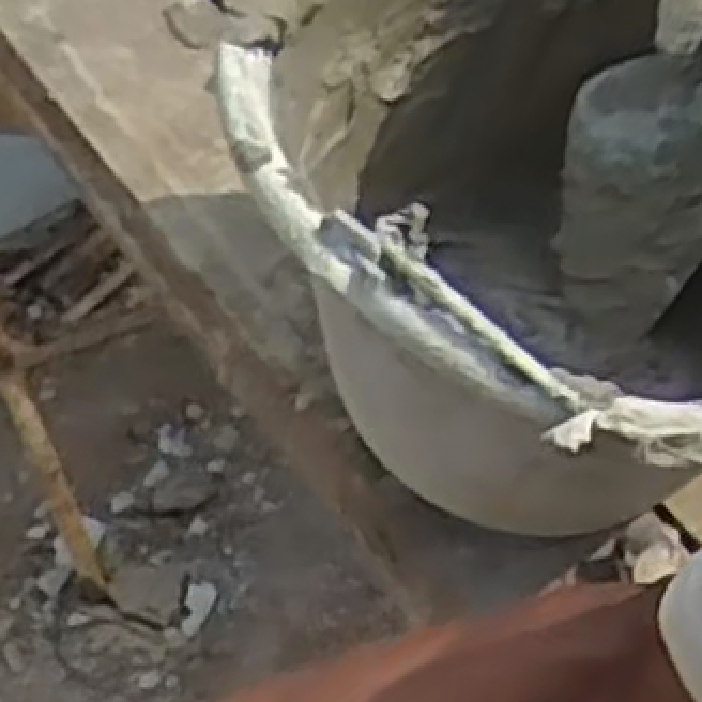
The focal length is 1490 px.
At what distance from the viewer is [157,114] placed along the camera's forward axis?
0.821m

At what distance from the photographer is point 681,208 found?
0.690 metres

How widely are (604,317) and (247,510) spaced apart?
86.04 inches

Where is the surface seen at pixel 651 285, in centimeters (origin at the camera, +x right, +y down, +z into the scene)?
(14.4, -3.1, 71.0)

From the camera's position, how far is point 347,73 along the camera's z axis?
67.3 centimetres

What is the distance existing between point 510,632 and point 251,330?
31.9cm

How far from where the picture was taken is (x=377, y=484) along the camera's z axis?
709 mm

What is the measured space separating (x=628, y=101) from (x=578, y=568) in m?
0.218

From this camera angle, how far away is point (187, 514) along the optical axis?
2.853 m

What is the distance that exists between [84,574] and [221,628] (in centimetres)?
27.0

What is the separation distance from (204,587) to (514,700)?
236.7 cm

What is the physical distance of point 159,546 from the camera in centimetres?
281.3

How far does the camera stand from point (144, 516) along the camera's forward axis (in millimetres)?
2853

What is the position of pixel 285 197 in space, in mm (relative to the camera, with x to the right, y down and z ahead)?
(-23, -55, 540)

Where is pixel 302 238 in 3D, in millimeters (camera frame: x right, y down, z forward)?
(-17, -40, 533)

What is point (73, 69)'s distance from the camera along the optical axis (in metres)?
0.838

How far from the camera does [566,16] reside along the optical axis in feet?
2.232
